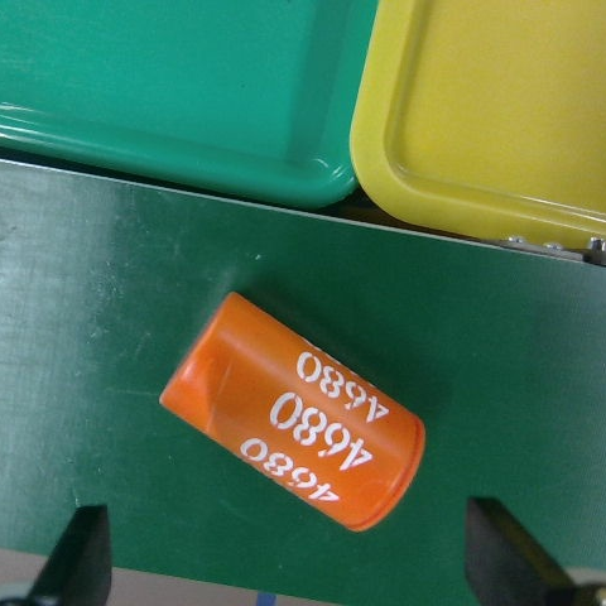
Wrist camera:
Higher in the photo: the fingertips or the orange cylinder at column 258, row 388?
The orange cylinder at column 258, row 388
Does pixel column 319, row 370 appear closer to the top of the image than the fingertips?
Yep
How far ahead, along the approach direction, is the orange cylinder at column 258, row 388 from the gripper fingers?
3.1 centimetres
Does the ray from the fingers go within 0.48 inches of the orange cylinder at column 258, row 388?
Nope
